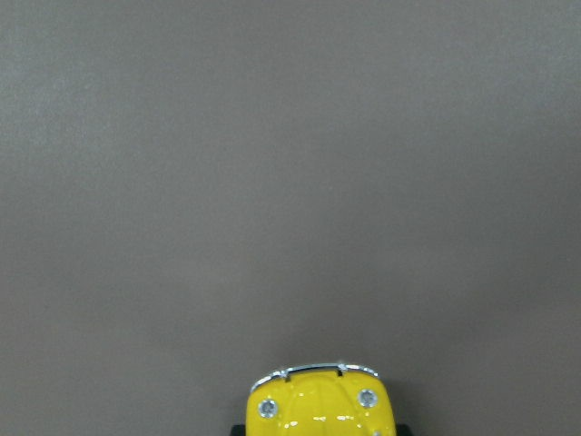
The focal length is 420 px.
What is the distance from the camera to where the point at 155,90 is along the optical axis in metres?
0.180

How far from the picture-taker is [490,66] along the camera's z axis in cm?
18.4

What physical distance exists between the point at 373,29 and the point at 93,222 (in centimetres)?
14.5

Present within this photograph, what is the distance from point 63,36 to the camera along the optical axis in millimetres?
182

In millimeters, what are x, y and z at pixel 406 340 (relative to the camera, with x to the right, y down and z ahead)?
(47, 49, 172)

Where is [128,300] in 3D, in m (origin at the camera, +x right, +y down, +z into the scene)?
(-0.066, 0.033, 0.172)

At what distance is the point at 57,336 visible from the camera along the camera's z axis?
0.558ft

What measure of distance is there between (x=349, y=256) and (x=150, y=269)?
8.2 cm

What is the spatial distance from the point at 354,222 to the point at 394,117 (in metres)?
0.049

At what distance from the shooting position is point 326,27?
0.604 feet

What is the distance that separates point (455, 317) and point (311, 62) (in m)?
0.123

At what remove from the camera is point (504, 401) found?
17.0cm

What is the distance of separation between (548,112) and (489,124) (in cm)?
2.7

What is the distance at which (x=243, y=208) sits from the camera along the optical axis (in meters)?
0.176

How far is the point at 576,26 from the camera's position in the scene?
18.6 centimetres

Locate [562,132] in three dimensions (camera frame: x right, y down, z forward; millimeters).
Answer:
(117, -38, 181)

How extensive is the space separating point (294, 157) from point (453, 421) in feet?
0.412

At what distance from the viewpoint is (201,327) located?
0.562ft
